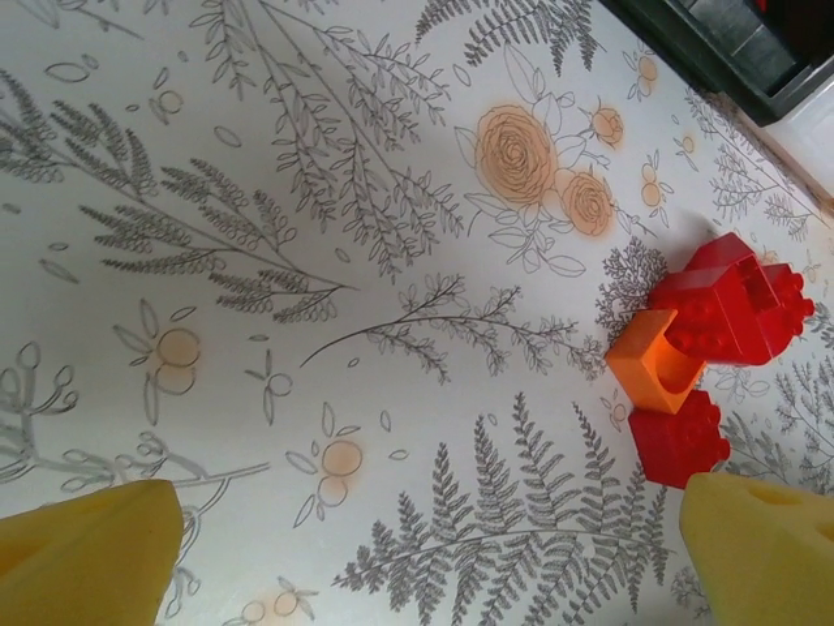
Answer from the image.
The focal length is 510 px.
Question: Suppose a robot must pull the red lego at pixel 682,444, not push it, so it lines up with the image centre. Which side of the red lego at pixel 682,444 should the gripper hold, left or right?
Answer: left

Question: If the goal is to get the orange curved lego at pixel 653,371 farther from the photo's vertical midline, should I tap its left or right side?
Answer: left

